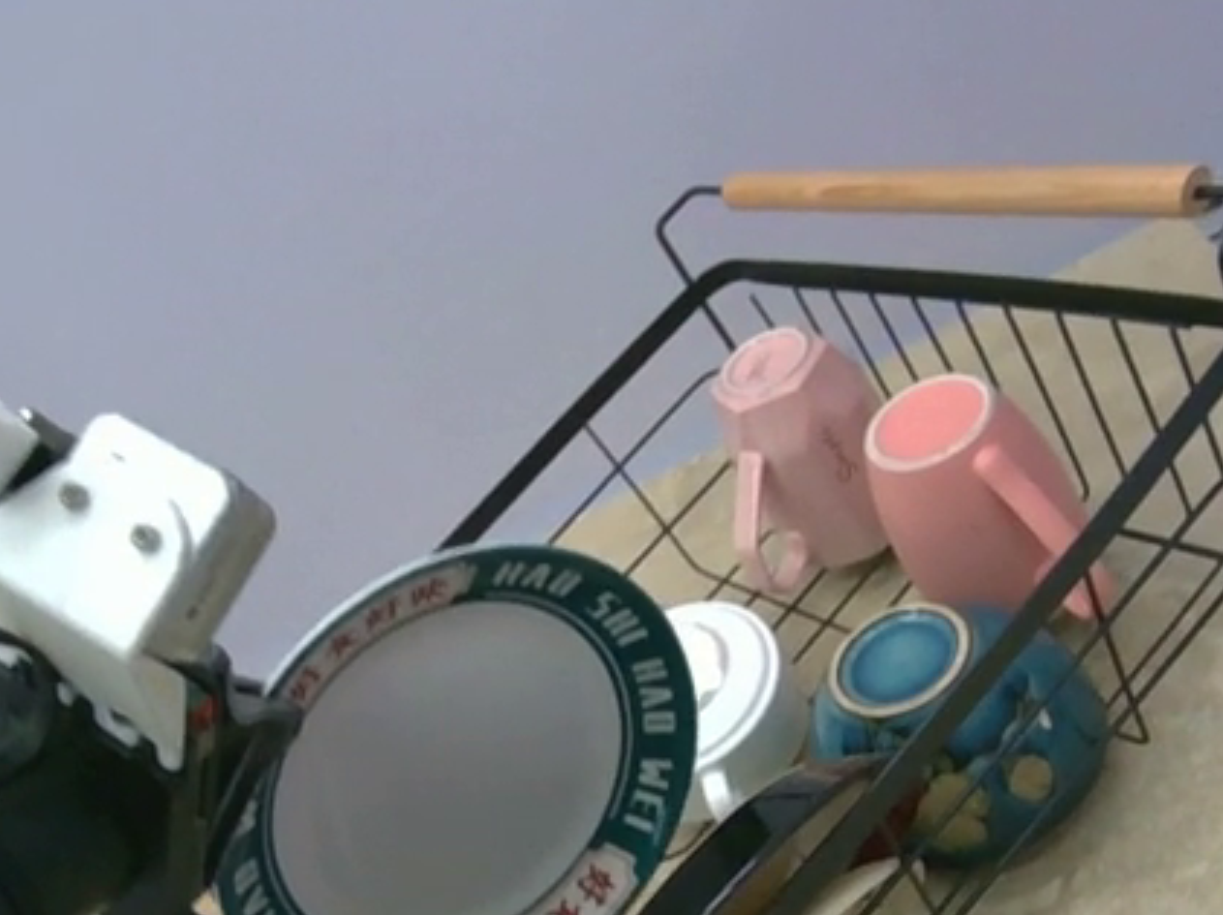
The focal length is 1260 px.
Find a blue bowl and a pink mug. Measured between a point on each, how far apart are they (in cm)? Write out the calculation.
Blue bowl: at (1024, 750), depth ~ 48.9 cm
Pink mug: at (980, 509), depth ~ 53.5 cm
Offset in the image plane ~ 9.9 cm
Depth offset = 53.5 - 48.9 = 4.6 cm
Straight-line distance = sqrt(offset in the image plane**2 + depth offset**2) = sqrt(9.9**2 + 4.6**2) = 10.9 cm
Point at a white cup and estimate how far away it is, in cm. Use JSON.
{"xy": [750, 704], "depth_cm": 59.3}
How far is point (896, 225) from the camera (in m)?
0.749
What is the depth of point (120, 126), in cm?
73.6
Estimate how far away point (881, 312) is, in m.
0.749
